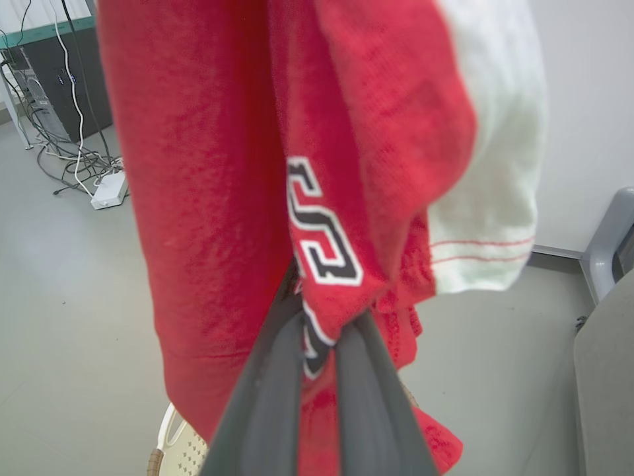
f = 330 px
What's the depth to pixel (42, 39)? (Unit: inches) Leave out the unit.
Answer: 55.0
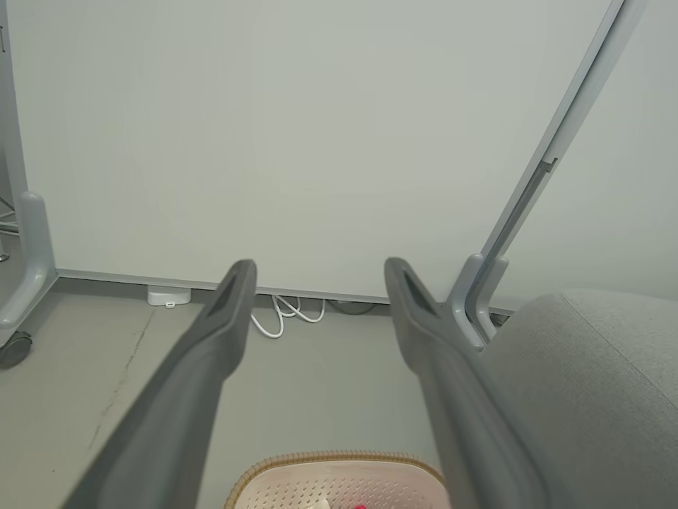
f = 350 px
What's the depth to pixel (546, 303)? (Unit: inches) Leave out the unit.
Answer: 23.6
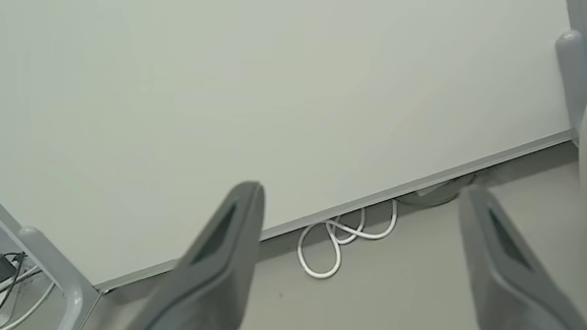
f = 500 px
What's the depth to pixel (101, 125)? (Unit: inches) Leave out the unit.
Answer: 32.4
